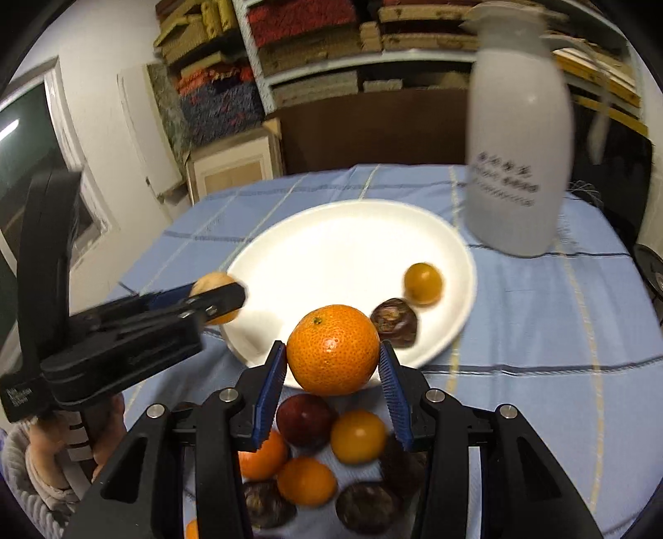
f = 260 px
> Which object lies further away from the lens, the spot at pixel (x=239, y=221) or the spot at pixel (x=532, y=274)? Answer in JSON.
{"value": "spot at pixel (x=239, y=221)"}
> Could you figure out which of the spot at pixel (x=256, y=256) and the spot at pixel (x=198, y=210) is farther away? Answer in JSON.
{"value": "spot at pixel (x=198, y=210)"}
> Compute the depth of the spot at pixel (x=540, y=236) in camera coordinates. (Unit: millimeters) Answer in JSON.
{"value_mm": 220}
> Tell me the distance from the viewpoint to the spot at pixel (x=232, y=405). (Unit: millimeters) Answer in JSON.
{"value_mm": 71}
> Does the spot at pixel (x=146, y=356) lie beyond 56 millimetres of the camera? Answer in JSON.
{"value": true}
